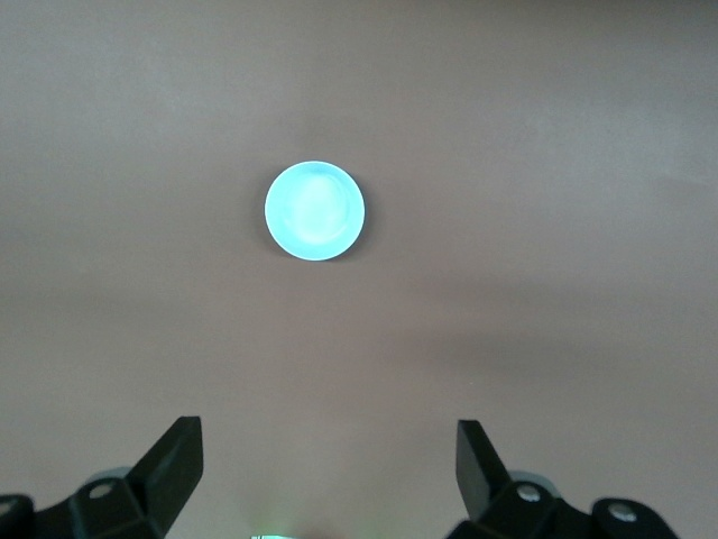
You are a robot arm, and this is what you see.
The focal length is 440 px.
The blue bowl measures 4.9 inches across.
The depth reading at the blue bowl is 22.1 inches.
